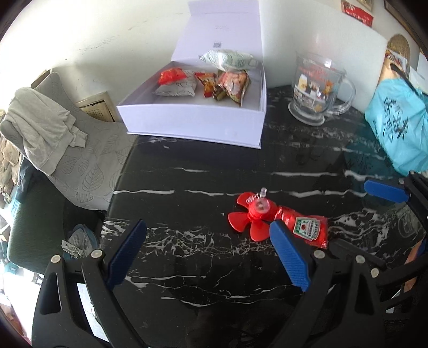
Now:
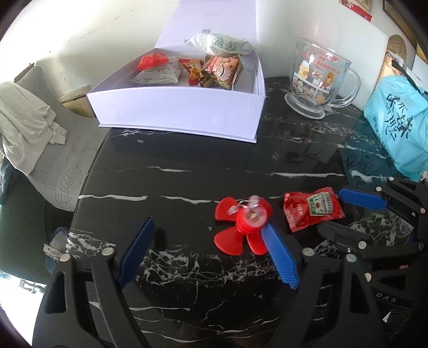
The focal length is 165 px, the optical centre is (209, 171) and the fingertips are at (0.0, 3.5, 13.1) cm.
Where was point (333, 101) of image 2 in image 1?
[331, 109]
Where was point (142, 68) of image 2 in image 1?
[163, 83]
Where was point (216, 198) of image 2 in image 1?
[228, 192]
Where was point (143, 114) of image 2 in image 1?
[167, 125]
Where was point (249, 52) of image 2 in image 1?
[255, 67]
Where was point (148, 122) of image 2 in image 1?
[171, 131]
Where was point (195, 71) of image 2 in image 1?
[209, 84]
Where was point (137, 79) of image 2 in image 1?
[158, 92]
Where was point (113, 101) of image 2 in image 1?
[142, 114]
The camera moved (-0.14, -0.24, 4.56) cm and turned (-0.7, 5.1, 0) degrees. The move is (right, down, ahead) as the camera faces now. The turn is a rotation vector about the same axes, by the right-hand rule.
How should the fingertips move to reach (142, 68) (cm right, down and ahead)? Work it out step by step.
Match in image 1: (163, 83)
Lens distortion: too large to triangulate
Depth by eye: about 21.0 cm
Right of the camera: about -10.7 cm
Down from the camera: about -16.5 cm
Offset = (right, down, depth) - fingertips = (-10.7, -16.5, 21.0) - (0.0, 3.5, 13.1) = (-10.7, -20.0, 7.9) cm
Between the fingers? no
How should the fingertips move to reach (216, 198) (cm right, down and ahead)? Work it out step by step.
Match in image 1: (228, 192)
Lens distortion: small
Without the rotation = (228, 192) rotated by (0.7, -5.1, 0) degrees = (213, 190)
Parallax in y = 190 - 198 = -8 px, too small to triangulate
Depth by eye: about 14.3 cm
Right of the camera = (x - centre x) * depth / focal length = (216 - 209) * 14.3 / 165 = 0.6 cm
Down from the camera = (y - centre y) * depth / focal length = (198 - 171) * 14.3 / 165 = 2.3 cm
Offset = (right, down, depth) - fingertips = (0.6, 2.3, 14.3) - (0.0, 3.5, 13.1) = (0.6, -1.2, 1.2) cm
Between the fingers? maybe
